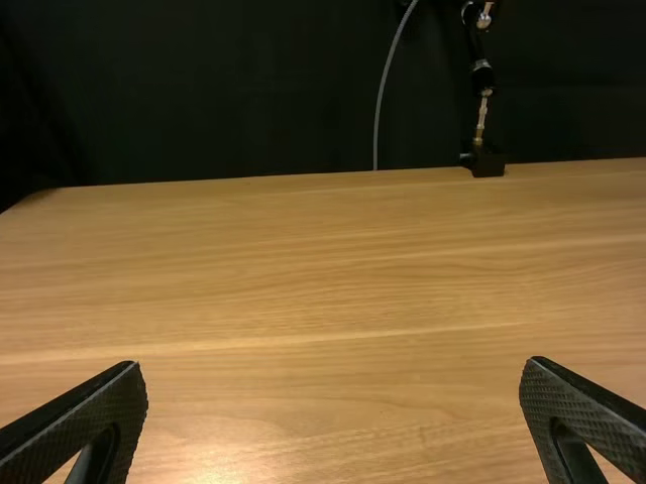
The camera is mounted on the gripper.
How much distance lies between point x=228, y=205 and point x=399, y=461, point to point?
Options: 0.057 m | 0.204 m | 0.108 m | 0.386 m
0.386 m
Between point x=374, y=69 and point x=111, y=447, which is nearer the lens?
Options: point x=374, y=69 | point x=111, y=447
point x=111, y=447
How much more distant from the viewpoint is point x=628, y=225 than point x=333, y=378?
Options: 0.374 m | 0.037 m | 0.081 m | 0.173 m
0.173 m
Report the depth value at point x=228, y=205.
Options: 0.523 m | 1.086 m | 0.252 m | 0.121 m
0.523 m
Estimate depth: point x=399, y=461.
Options: 0.223 m | 0.330 m
0.223 m
In this image, is point x=334, y=256 over 0.7 m away from the camera?
Options: No | Yes
No
